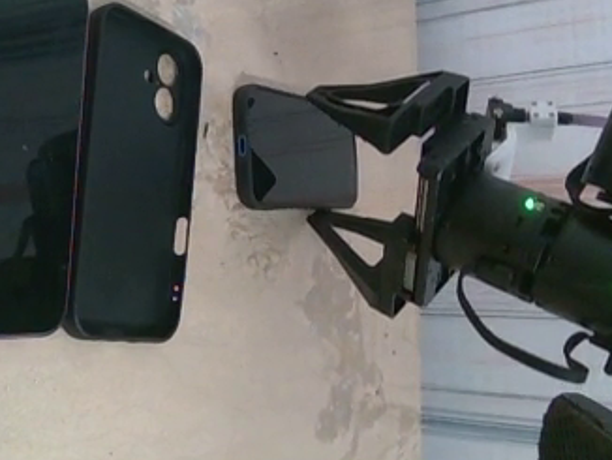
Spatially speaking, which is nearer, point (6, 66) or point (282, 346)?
point (6, 66)

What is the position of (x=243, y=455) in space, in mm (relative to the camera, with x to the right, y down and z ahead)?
(-36, 127, 420)

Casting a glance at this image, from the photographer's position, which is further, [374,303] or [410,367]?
[410,367]

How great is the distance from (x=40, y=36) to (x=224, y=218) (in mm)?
163

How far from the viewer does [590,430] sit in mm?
94

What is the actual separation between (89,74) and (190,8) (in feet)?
0.32

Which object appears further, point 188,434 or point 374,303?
point 374,303

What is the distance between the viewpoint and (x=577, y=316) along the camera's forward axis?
0.39 meters

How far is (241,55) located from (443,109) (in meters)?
0.12

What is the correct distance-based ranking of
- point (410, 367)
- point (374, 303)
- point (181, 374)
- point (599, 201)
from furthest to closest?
1. point (410, 367)
2. point (374, 303)
3. point (599, 201)
4. point (181, 374)

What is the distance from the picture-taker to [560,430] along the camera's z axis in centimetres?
10.0

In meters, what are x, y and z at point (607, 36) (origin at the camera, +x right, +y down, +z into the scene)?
(0.282, -0.184, 0.719)

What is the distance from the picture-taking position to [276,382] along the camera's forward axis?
45.9cm

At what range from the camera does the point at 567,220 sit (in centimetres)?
38.6

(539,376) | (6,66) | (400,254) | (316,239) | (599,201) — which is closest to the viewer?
(6,66)

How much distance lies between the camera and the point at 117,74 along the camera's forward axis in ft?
1.06

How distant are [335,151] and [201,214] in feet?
0.52

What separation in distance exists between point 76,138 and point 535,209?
235mm

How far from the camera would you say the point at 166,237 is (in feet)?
1.16

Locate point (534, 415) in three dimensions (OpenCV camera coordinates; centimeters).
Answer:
(21.0, 17.2, 72.5)

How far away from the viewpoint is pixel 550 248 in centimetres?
38.4

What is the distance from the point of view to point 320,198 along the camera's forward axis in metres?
0.50

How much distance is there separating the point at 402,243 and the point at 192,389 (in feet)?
0.46
